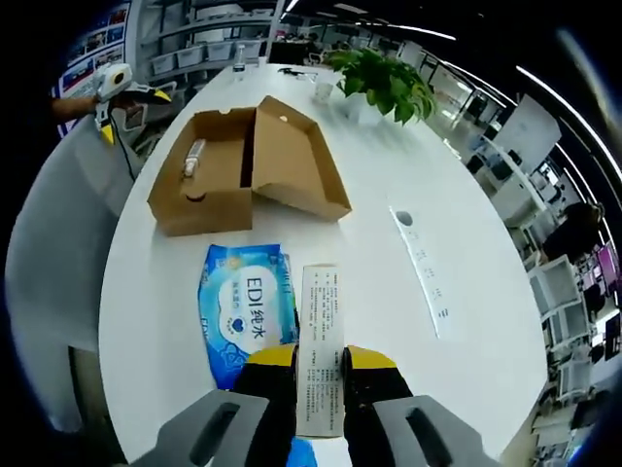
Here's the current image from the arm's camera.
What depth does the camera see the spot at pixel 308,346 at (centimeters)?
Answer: 11
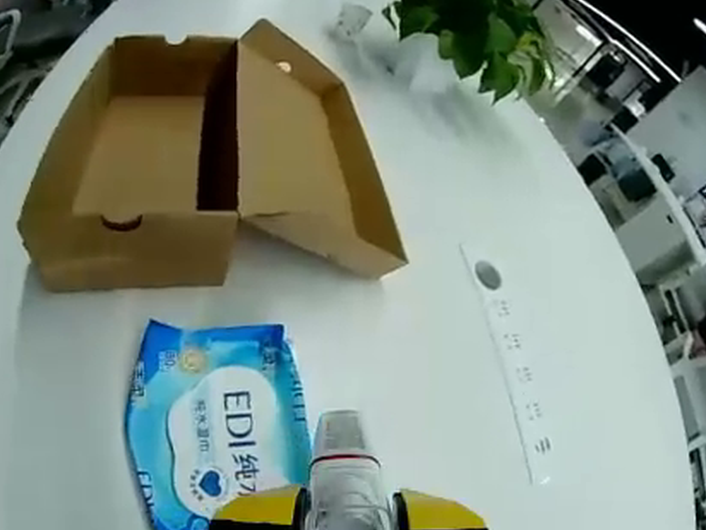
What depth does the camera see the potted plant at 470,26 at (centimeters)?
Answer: 48
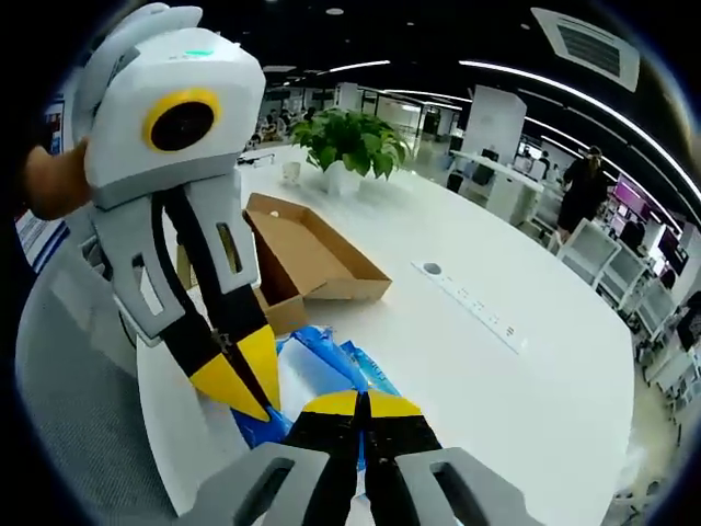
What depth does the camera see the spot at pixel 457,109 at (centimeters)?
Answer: 440
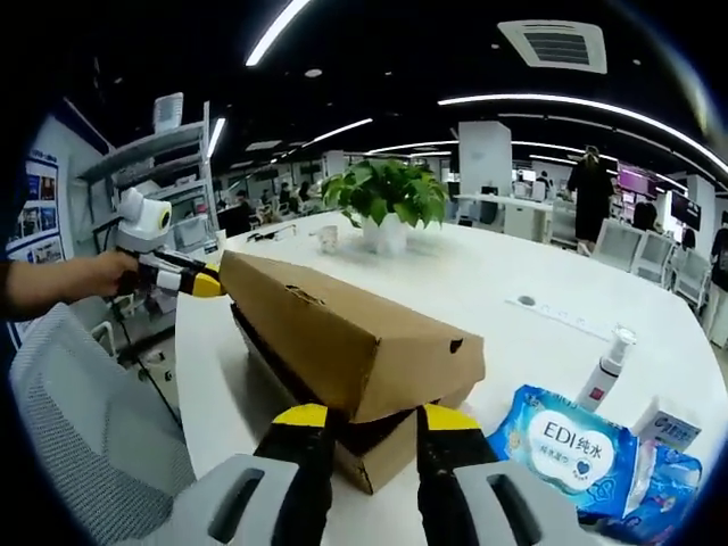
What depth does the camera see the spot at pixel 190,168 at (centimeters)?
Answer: 250
